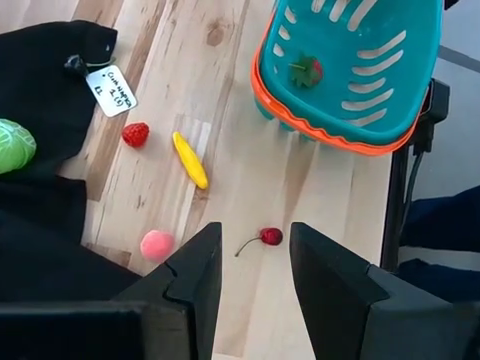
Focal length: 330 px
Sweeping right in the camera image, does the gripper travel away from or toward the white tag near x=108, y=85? away from
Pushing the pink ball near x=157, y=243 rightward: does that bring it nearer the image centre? yes
